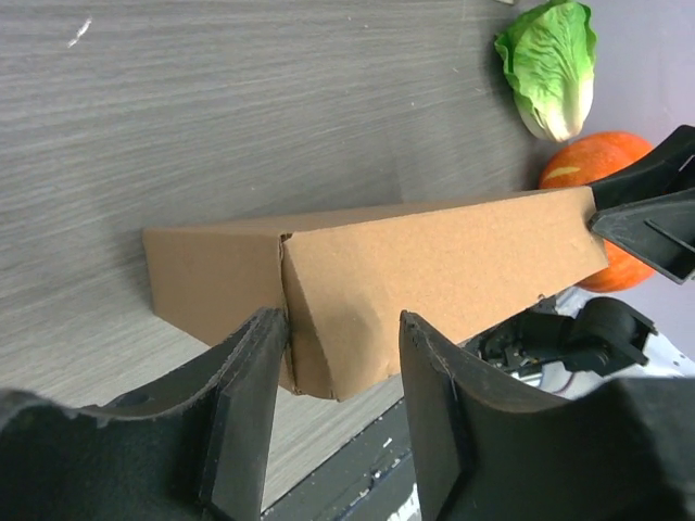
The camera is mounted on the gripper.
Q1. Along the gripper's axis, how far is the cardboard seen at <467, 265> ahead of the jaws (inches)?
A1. Around 1.9 inches to go.

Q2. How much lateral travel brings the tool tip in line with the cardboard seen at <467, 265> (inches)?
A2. Should be 2.4 inches to the right.

